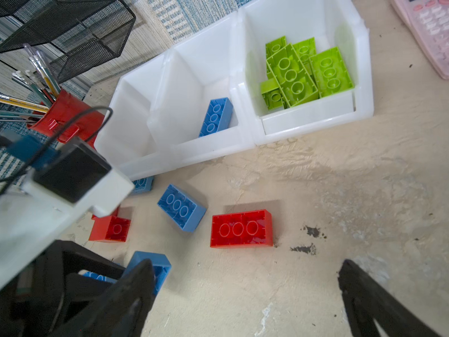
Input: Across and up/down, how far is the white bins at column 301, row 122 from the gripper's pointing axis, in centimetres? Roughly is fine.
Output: Go 6 centimetres right and 4 centimetres up.
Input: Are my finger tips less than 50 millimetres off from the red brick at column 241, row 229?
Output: No
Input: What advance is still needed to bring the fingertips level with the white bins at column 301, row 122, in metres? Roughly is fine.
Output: 0.13 metres more.
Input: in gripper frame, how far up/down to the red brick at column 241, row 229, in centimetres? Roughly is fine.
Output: Shift 6 centimetres down.
